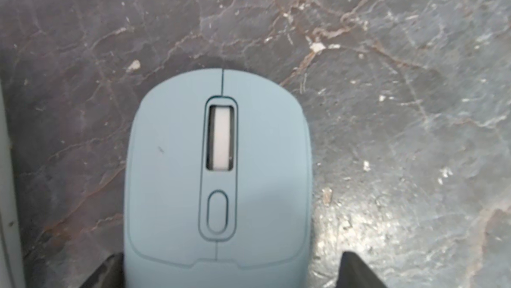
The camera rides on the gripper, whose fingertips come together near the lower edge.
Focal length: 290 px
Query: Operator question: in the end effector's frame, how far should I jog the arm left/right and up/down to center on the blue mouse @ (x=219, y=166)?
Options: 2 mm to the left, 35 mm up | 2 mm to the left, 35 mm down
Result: 2 mm to the left, 35 mm up
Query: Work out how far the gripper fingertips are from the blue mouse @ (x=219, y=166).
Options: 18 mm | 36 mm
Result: 36 mm
